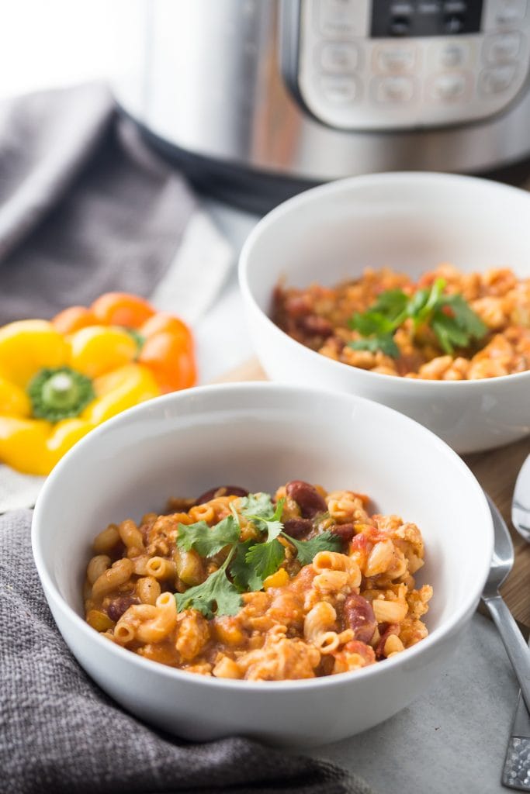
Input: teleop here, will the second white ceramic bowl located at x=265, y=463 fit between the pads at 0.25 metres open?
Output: Yes
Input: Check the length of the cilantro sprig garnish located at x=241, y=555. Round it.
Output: About 0.05 metres
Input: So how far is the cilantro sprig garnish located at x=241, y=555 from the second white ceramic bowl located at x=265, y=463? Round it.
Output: About 0.07 metres
